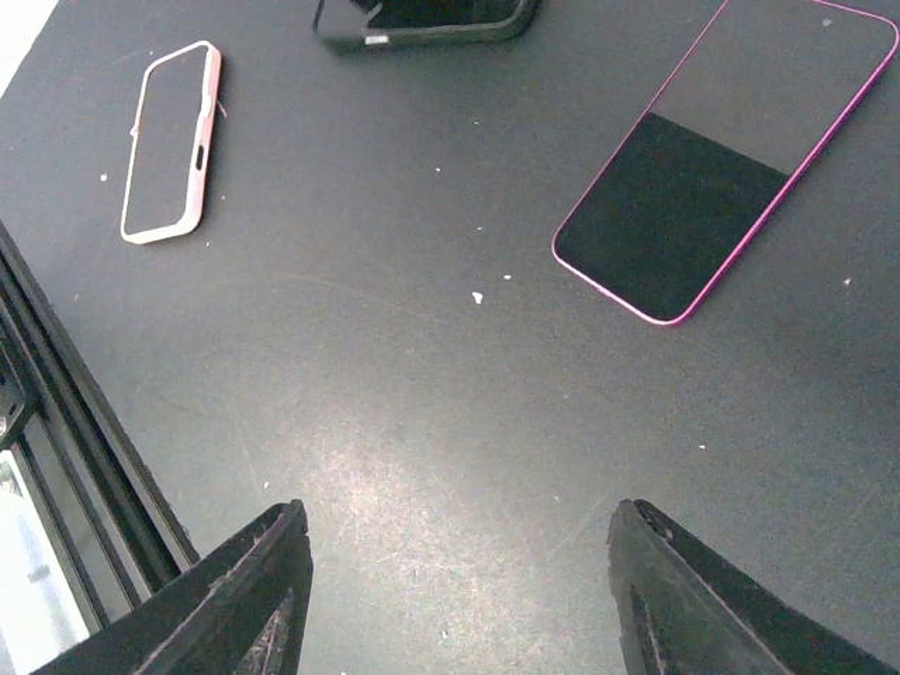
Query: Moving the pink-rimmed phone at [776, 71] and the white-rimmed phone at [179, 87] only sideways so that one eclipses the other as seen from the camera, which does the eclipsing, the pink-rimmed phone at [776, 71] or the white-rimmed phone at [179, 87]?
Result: the pink-rimmed phone
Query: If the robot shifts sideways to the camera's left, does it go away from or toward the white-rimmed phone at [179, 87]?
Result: toward
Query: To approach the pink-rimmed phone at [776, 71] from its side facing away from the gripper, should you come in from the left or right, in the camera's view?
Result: right
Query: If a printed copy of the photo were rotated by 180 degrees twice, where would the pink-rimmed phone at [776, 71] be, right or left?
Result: right
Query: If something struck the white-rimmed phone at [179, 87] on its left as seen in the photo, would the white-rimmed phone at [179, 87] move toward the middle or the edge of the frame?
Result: the middle
